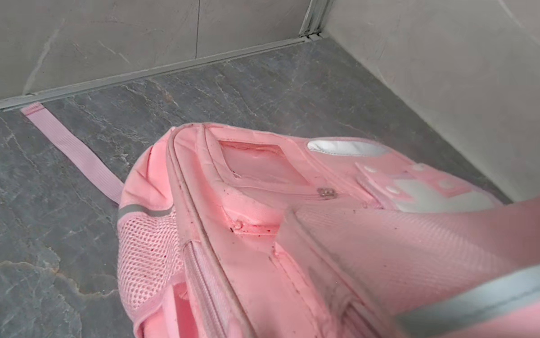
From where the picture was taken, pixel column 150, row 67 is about 54.3 centimetres away.
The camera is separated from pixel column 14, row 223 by 28.1 centimetres.
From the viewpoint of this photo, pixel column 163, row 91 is 45.1 centimetres away.
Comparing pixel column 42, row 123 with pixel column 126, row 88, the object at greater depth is pixel column 126, row 88.
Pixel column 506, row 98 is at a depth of 49.7 centimetres.
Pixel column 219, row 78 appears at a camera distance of 49.9 centimetres.
